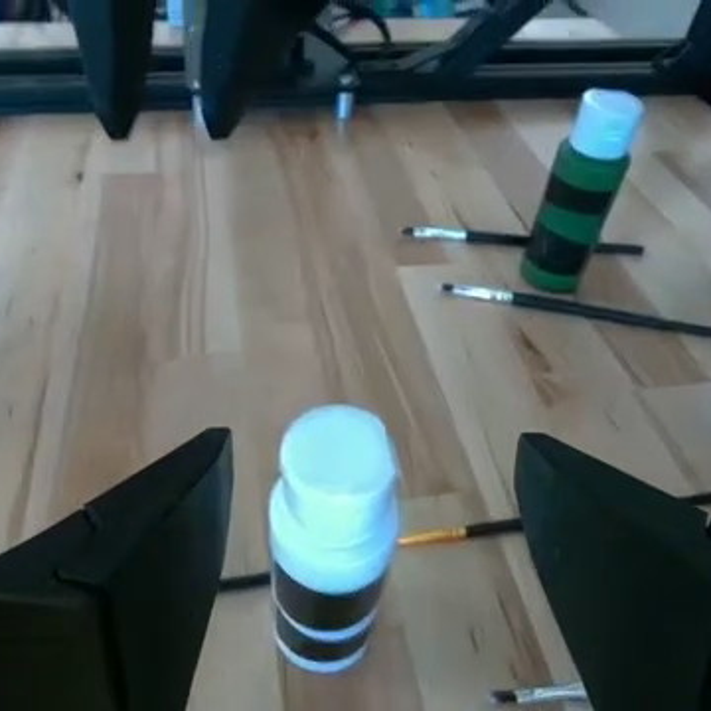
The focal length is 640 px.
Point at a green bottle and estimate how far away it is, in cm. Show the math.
Pixel: (589, 164)
Opposite edges: (541, 287), (620, 91)
Size in the image = sqrt((620 - 541)^2 + (287 - 91)^2) = 211 px
Real size ≈ 10.0 cm
Distance = focal length * real size / size in the image = 640 * 10.0 / 211 = 30.3 cm
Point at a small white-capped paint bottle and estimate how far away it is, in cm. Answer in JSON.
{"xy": [330, 502], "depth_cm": 14.0}
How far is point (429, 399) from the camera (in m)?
0.29
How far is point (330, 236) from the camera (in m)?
0.37
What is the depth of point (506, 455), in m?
0.27
